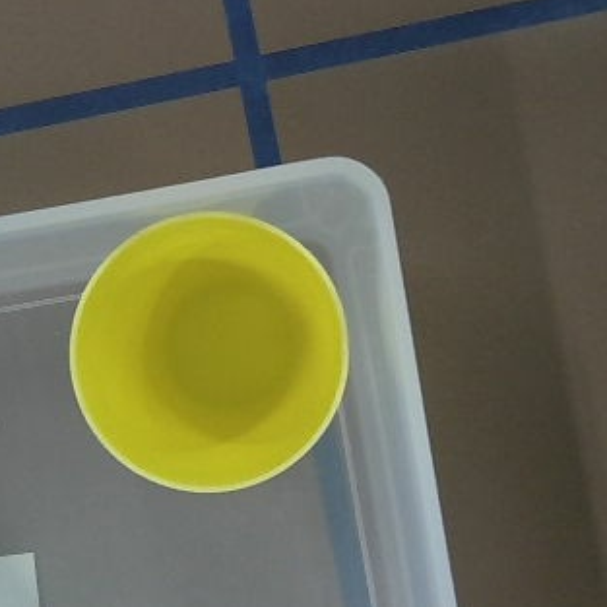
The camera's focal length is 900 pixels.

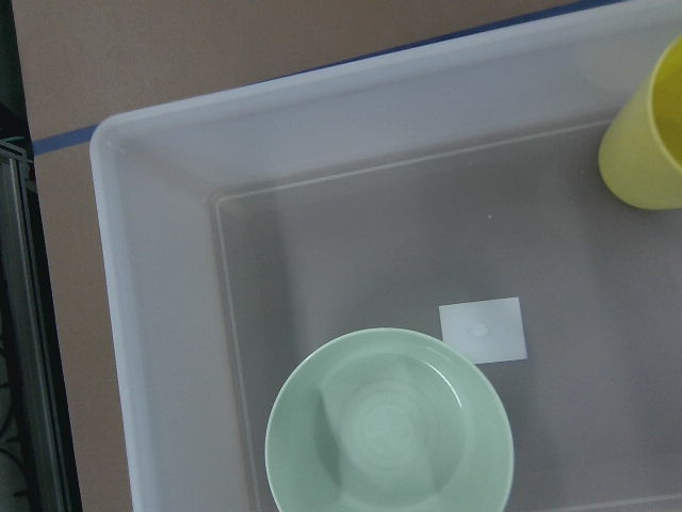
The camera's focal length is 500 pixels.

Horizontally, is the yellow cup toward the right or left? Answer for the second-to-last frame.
left
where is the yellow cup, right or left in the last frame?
right
